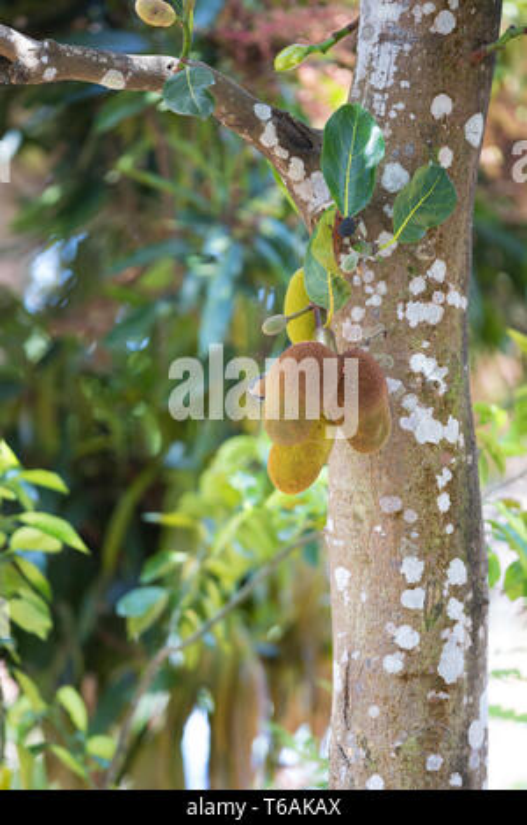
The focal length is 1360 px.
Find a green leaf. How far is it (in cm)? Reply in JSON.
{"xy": [352, 157], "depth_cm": 142.1}
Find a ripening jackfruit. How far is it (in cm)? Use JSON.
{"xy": [299, 392], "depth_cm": 136.4}
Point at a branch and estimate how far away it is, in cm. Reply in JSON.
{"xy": [187, 645], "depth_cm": 231.0}
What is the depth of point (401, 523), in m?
1.490
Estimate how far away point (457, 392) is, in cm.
152.5
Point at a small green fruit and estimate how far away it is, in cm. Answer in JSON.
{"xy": [297, 306], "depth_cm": 154.5}
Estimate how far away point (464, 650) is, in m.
1.497
